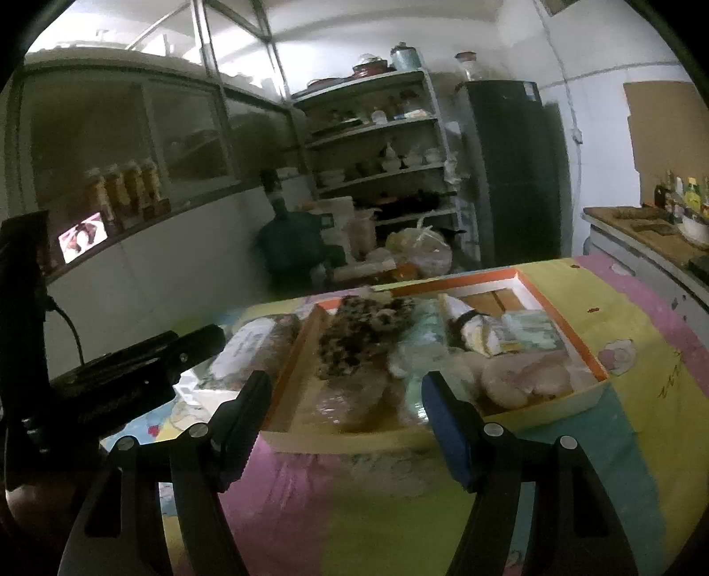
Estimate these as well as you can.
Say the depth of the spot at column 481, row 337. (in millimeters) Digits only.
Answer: 205
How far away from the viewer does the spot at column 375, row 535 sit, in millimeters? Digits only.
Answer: 132
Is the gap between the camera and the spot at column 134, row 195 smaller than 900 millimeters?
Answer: yes
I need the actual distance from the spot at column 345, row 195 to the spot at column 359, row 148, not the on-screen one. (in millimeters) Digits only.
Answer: 400
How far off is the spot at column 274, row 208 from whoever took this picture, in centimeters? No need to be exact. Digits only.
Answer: 102
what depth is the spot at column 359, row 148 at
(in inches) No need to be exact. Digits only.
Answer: 74
